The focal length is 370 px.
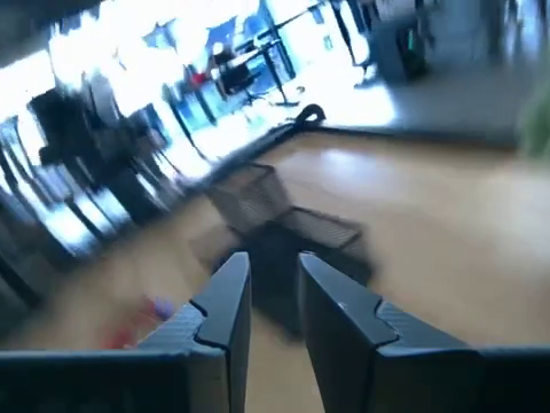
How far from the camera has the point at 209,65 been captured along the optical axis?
9.474 feet

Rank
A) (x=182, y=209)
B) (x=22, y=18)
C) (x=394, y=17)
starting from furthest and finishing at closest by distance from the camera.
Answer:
1. (x=394, y=17)
2. (x=22, y=18)
3. (x=182, y=209)

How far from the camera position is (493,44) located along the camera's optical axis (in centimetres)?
291.0

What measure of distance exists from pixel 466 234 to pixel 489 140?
160mm

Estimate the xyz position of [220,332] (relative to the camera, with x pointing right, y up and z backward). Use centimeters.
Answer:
(-0.9, -2.1, -6.2)

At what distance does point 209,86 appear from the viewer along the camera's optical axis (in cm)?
288.6

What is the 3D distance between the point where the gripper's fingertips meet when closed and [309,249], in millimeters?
318

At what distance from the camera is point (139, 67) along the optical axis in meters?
2.581

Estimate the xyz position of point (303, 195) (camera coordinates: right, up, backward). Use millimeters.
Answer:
(40, 16, -555)

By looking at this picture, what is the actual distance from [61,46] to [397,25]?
8.458 ft

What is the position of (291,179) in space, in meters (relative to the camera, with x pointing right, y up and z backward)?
(0.026, 0.045, -0.630)

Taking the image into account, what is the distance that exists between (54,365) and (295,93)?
136.47 inches

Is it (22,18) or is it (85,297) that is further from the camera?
(22,18)

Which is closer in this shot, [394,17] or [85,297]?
[85,297]

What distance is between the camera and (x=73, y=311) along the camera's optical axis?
0.639 m

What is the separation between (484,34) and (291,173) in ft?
9.798

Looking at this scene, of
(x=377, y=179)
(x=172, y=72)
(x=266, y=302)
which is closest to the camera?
(x=266, y=302)

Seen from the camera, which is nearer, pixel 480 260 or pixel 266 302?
pixel 480 260

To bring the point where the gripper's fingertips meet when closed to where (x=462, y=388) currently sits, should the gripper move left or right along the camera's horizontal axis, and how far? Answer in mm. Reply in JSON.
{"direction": "right", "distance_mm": 19}

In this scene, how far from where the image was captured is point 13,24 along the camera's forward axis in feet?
6.940

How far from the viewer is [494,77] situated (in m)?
2.464

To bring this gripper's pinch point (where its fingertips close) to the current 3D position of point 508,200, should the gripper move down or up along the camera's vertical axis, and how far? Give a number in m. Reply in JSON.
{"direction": "up", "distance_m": 0.024}

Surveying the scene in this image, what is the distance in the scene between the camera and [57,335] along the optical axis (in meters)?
0.586

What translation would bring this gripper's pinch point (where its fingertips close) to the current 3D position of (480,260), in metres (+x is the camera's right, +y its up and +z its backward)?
(0.157, -0.024, -0.192)

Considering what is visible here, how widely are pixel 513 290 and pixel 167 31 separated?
2940 millimetres

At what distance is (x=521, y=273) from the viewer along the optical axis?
27.5cm

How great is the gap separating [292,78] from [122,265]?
115.02 inches
